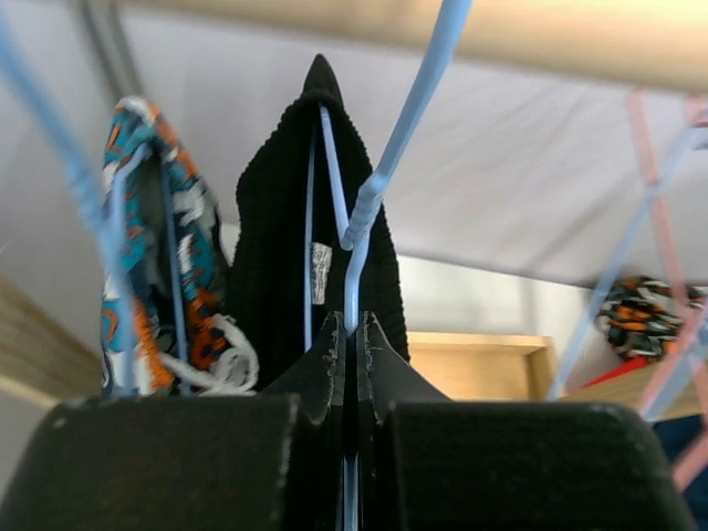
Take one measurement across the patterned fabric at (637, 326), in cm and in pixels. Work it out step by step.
True size ~ 13.2 cm
Opposite edges: (622, 358), (660, 281)
Size in the image = sqrt((660 - 622)**2 + (358 - 281)**2) = 86 px
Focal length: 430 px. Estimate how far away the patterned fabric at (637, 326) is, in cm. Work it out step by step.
Depth = focal length * true size / size in the image = 430 * 13.2 / 86 = 66.0 cm
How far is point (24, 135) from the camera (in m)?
0.345
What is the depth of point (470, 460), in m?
0.030
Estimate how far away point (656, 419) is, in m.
0.405
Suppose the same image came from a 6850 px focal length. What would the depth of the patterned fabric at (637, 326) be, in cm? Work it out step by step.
Depth = focal length * true size / size in the image = 6850 * 13.2 / 86 = 1051.4 cm
